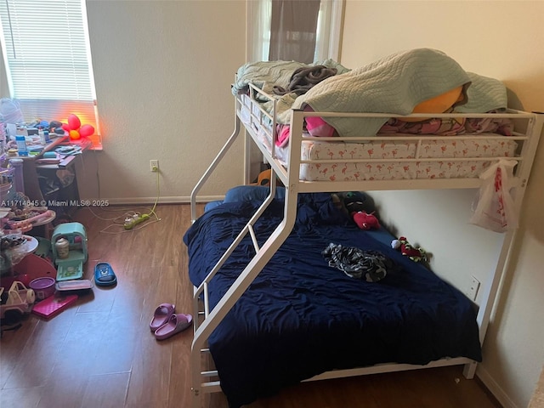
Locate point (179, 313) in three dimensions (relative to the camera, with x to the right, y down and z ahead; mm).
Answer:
(-508, 602, 2285)

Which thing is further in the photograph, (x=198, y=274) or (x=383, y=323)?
(x=198, y=274)

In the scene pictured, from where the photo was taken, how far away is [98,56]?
3389mm

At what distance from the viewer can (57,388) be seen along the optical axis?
69.9 inches

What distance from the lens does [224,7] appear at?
11.1 ft

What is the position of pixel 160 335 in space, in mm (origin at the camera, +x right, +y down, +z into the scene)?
(-561, 659, 2082)

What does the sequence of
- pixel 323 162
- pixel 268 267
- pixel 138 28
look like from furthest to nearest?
pixel 138 28, pixel 268 267, pixel 323 162

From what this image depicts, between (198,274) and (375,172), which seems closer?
(375,172)

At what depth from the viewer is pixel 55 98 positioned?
11.6 feet

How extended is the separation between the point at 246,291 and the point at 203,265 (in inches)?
17.9

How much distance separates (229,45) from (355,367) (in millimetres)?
2760

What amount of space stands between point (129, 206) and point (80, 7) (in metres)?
1.68

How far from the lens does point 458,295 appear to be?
195 centimetres

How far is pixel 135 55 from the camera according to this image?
11.2ft

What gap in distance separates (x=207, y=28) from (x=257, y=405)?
290 centimetres

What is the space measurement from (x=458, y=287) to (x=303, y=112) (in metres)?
1.26

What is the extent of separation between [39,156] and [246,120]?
1629mm

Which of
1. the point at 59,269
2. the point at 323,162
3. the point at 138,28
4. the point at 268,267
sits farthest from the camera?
the point at 138,28

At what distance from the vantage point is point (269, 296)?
73.9 inches

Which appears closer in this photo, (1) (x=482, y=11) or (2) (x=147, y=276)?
(1) (x=482, y=11)

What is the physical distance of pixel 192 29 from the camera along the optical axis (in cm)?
342

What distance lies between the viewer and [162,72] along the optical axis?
3500mm

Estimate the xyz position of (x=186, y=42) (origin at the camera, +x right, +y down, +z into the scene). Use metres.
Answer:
(-0.71, -1.34, 3.45)
